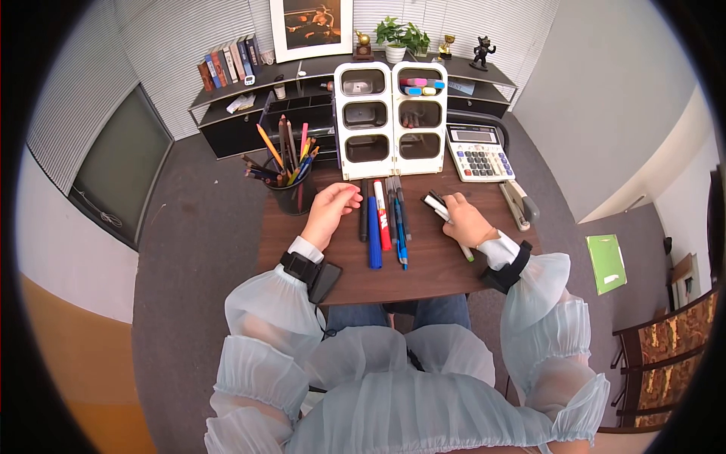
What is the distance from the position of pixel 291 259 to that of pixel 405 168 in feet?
0.940

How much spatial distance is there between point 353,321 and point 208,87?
152.9cm

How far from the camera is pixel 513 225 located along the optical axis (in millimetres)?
441

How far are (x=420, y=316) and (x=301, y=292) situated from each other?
416 mm

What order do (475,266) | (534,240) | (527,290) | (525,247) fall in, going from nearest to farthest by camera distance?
(527,290) → (525,247) → (475,266) → (534,240)

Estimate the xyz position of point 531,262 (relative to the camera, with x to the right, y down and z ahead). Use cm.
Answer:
(24.7, 6.0, 29.5)

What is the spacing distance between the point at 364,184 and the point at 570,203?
5.568ft

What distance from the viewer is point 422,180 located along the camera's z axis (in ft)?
1.566

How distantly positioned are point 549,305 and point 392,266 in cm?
27.1

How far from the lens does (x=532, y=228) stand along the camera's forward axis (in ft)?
1.444

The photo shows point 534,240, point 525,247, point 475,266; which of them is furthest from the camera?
point 534,240

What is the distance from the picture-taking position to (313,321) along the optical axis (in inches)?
12.74

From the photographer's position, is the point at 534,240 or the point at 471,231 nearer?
the point at 471,231

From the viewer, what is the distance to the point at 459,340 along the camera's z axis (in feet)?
1.595

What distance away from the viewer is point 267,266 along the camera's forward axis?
0.383 meters

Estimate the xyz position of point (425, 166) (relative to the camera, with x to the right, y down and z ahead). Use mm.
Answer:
(108, -118, 462)

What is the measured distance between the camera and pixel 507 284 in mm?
335

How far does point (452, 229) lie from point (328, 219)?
8.33 inches

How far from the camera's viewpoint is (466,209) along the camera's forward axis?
37.0cm

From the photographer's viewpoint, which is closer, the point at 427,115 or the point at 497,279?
the point at 497,279

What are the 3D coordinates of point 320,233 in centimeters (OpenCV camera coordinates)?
(-8.0, 1.4, 35.0)

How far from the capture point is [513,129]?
1615 millimetres
